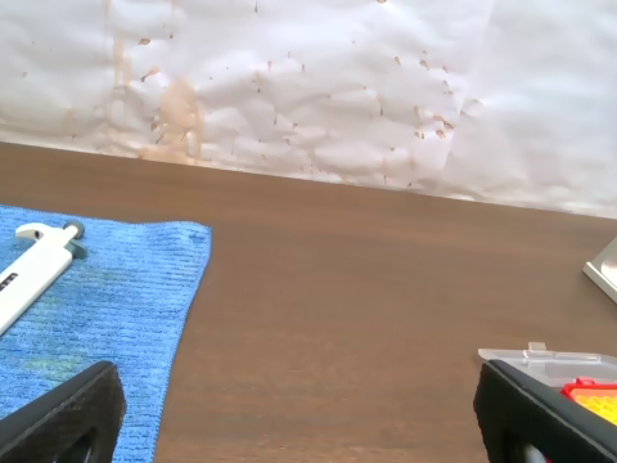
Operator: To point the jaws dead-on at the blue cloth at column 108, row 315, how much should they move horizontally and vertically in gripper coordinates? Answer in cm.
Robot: 15.4 left, 13.0 down
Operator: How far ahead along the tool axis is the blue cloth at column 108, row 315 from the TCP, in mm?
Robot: 183
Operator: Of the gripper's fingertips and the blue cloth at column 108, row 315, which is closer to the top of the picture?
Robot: the blue cloth at column 108, row 315
